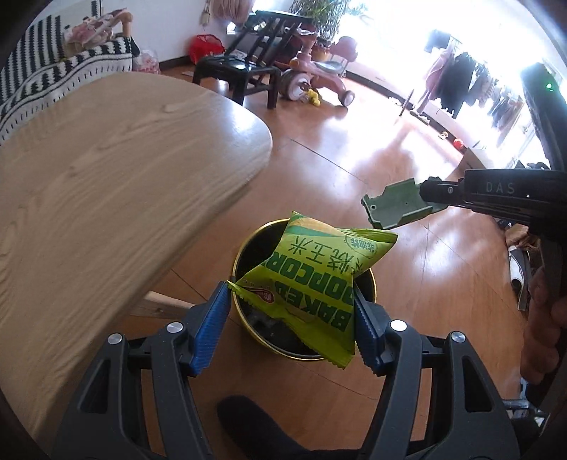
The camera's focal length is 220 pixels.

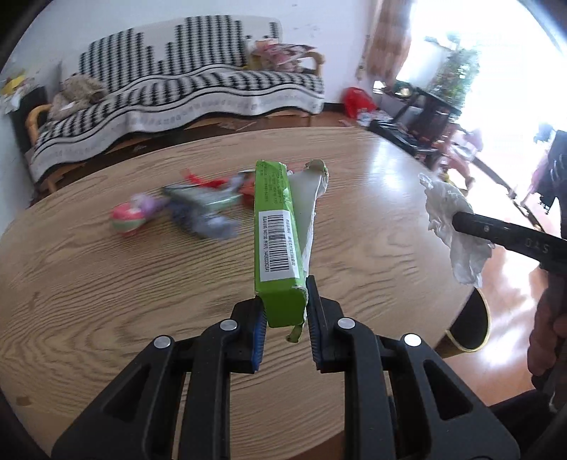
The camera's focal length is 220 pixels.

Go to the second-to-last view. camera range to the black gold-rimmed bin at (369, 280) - 378 mm.
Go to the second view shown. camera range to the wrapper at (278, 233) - 102 mm.
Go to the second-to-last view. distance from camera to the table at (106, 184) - 130 mm.
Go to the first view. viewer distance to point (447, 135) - 2263 mm.
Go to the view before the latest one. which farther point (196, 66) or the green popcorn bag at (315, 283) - Point (196, 66).
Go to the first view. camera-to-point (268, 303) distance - 107 mm.
